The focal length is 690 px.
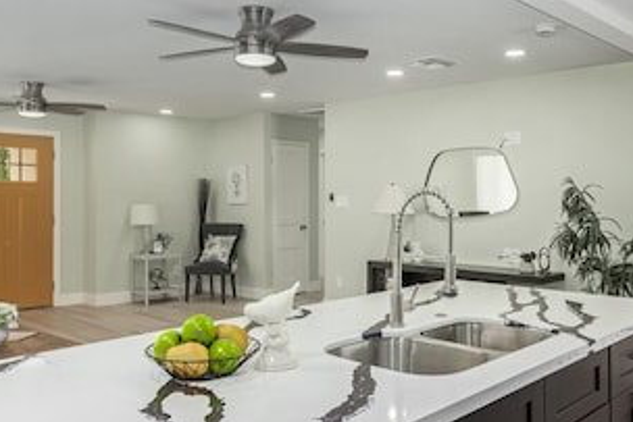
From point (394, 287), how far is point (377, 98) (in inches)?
184

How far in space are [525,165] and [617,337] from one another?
359 cm

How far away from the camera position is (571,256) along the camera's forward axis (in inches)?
193

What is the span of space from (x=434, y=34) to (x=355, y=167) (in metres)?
2.98

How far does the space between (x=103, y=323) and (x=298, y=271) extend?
262cm

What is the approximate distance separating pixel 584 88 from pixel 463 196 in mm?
1396

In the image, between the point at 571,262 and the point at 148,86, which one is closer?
the point at 571,262

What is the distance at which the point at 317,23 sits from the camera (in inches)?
153

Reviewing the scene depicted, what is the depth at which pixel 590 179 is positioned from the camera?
17.1ft

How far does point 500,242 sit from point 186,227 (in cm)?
439

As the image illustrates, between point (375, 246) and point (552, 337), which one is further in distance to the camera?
point (375, 246)

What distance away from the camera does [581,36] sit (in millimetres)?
4130

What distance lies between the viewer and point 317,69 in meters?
5.38

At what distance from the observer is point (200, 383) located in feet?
5.32

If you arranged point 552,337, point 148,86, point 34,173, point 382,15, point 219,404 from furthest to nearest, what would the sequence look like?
point 34,173, point 148,86, point 382,15, point 552,337, point 219,404

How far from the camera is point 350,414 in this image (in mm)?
1396

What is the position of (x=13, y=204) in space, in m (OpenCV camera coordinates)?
(-3.26, -0.08, 7.66)

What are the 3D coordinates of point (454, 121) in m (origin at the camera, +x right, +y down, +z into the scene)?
(1.25, -0.80, 6.11)

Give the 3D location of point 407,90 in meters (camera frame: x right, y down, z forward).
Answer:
(0.86, -1.13, 6.41)

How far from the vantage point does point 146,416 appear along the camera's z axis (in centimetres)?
140

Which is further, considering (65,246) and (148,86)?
(65,246)

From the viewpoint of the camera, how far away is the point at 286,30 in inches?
129

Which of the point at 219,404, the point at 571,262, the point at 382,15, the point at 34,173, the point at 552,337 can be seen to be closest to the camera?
the point at 219,404
